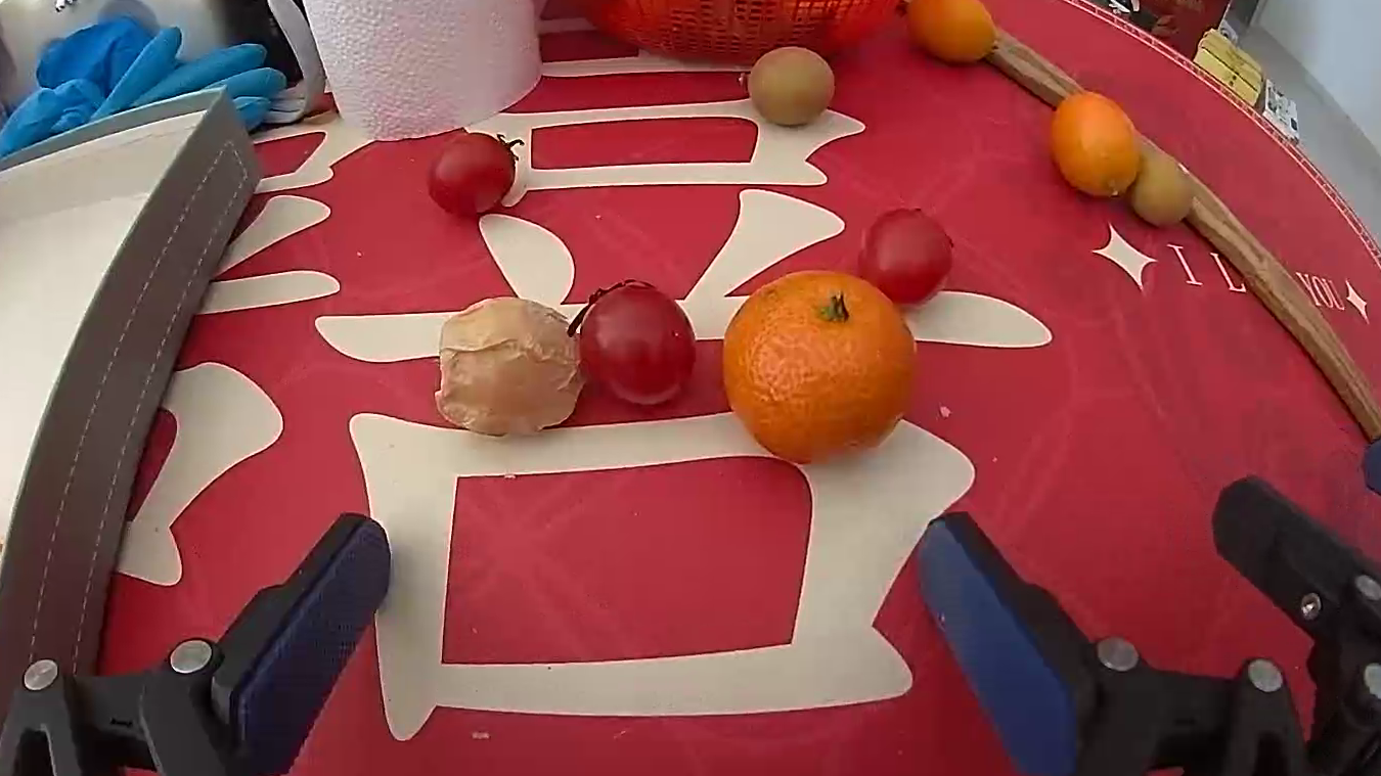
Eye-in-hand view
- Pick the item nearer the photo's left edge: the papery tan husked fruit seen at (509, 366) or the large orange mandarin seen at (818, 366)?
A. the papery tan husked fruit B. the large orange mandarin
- A
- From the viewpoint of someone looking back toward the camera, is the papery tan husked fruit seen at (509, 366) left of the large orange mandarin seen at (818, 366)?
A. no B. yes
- A
